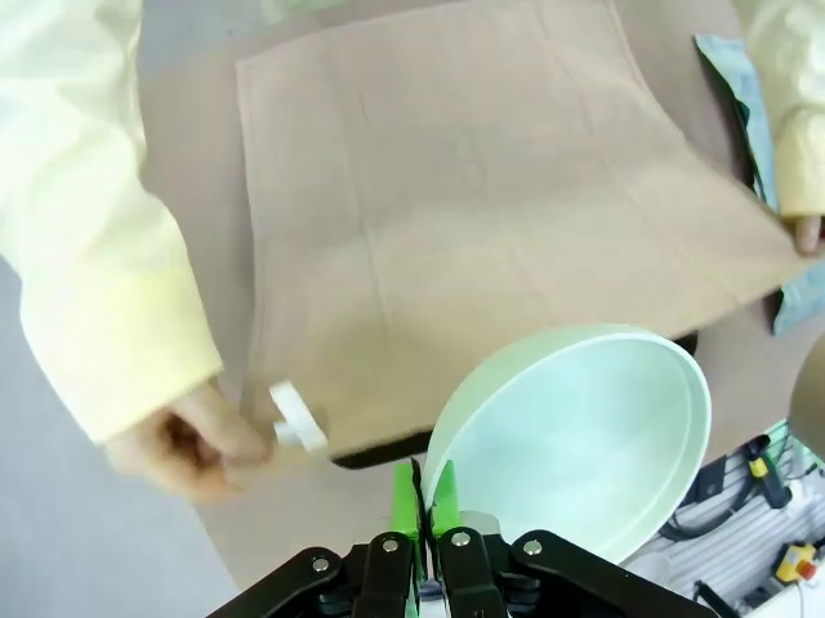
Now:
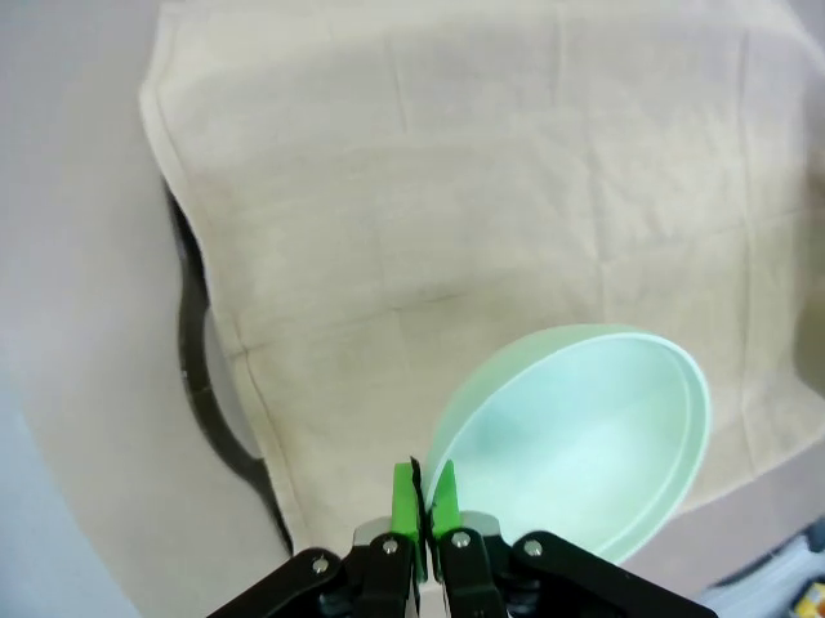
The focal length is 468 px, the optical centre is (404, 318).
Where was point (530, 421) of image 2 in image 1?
[423, 320]
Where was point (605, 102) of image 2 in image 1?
[472, 158]
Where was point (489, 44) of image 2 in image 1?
[401, 135]
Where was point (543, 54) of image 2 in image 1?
[432, 136]
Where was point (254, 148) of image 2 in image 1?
[282, 201]
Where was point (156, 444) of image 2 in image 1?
[224, 372]
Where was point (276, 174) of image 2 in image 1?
[294, 214]
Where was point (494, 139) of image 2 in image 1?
[407, 187]
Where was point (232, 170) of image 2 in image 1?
[271, 213]
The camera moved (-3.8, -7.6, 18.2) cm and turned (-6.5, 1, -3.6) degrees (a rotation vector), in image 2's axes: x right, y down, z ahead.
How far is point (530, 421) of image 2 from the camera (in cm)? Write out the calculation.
Same point in image 1: (423, 320)
Lens distortion: small
Corrected for the turn = (423, 320) rotated by (6.5, -1, 3.6) degrees = (416, 268)
Disparity in y = 268 - 421 = -153 px
Pixels from centre = 268 - 318 = -50 px
Depth = (focal length * move down - pixels from centre * move ahead) / disparity = (468 * (-7.6) - (-50) * 18.2) / (-153) = (-3556.8 - (-910)) / (-153) = -2646.8 / (-153) = 17.3 cm
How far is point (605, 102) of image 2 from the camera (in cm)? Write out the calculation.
Same point in image 1: (472, 158)
Lens distortion: too large to triangulate
Depth ~ 20.9 cm
